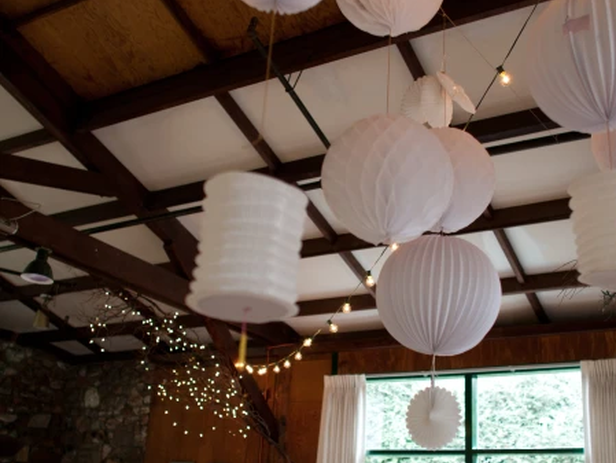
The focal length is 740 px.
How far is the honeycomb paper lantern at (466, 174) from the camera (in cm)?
263.3
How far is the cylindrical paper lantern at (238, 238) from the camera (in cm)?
150.9
